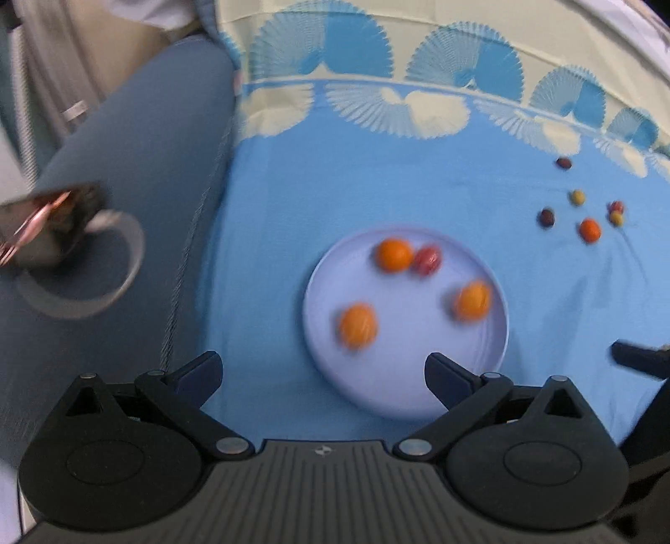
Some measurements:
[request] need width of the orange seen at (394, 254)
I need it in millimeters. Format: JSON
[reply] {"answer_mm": 39}
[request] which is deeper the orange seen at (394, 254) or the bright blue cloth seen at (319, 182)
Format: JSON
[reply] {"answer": "bright blue cloth"}
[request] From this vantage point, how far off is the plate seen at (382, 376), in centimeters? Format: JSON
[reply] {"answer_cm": 26.4}
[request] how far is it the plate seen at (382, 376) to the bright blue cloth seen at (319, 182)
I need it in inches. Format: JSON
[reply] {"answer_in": 10.4}
